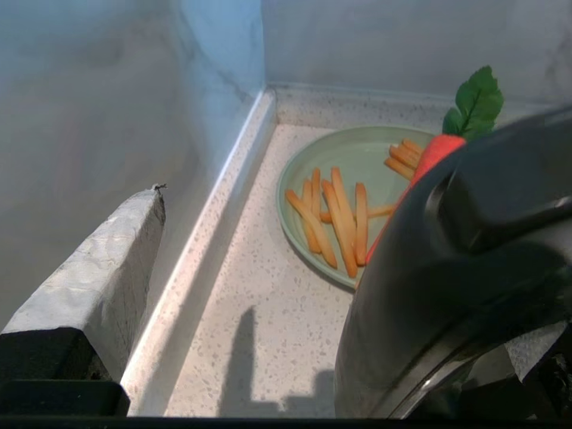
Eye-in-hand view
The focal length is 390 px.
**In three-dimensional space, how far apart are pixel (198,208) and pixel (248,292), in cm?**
Around 7.6 centimeters

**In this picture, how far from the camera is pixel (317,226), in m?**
Around 0.320 meters

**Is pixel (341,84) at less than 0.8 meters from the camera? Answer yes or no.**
Yes

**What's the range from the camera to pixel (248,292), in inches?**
Around 11.8 inches

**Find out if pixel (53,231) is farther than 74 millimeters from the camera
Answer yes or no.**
Yes

